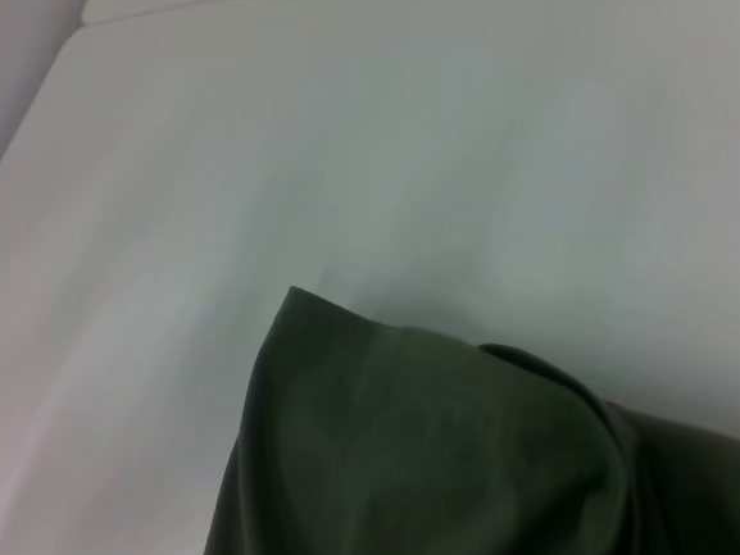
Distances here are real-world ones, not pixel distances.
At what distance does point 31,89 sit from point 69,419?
43.5 cm

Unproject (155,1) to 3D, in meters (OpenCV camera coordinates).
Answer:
(-0.192, -0.247, 0.712)

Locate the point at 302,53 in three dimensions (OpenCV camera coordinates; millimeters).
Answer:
(-47, -155, 540)

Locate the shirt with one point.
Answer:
[444, 476]

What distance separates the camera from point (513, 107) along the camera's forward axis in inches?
15.88

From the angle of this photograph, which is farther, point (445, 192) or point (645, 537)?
point (445, 192)

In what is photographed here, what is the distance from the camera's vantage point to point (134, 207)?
1.923ft

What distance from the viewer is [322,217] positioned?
17.90 inches

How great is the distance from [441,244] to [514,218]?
0.132 feet

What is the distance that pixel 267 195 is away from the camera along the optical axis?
495 mm

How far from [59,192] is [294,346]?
399mm

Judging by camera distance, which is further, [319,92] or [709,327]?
[319,92]

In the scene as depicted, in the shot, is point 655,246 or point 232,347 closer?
point 655,246

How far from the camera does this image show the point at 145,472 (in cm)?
44.2

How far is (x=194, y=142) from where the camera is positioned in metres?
0.573

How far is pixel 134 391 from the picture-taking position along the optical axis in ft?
1.581

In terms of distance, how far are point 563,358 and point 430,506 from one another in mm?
90

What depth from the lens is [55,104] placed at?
0.750 metres
